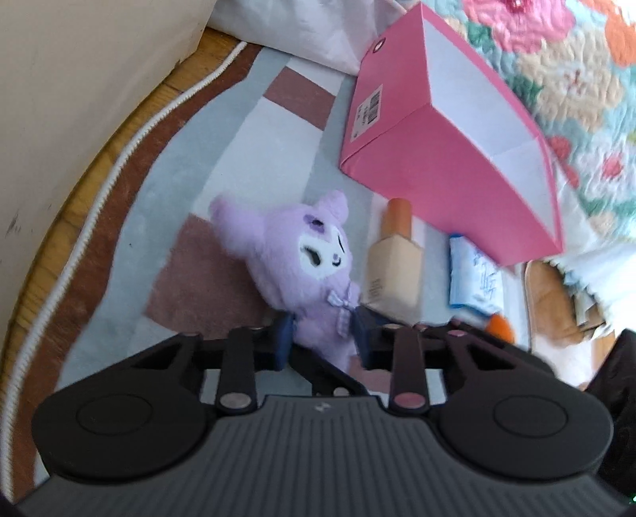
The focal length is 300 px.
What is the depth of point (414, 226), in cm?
28.6
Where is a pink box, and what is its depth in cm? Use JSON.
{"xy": [445, 171], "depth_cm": 21.8}
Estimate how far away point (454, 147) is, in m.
0.191
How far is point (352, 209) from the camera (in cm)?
24.5
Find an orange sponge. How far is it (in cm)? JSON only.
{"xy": [499, 324], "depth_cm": 28.0}
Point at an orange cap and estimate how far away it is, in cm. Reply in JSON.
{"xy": [398, 218], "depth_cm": 23.9}
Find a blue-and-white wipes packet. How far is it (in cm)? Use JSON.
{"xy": [473, 278], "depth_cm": 28.0}
